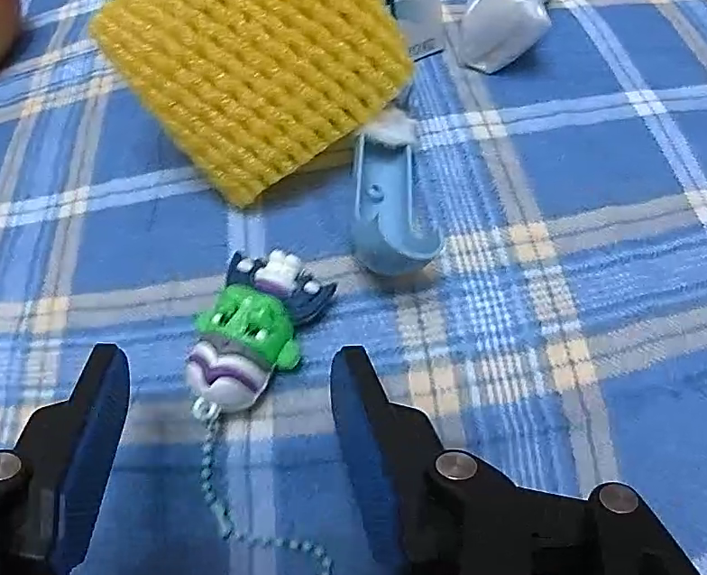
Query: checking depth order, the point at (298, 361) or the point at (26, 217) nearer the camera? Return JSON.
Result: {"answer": "point at (298, 361)"}
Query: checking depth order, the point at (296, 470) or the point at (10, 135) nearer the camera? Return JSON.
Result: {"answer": "point at (296, 470)"}
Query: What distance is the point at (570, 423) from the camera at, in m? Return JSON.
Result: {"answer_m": 0.131}
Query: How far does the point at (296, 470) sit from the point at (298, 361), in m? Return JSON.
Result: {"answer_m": 0.029}
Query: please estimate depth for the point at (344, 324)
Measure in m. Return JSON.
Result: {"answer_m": 0.151}
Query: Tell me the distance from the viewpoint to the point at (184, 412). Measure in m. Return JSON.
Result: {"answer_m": 0.141}
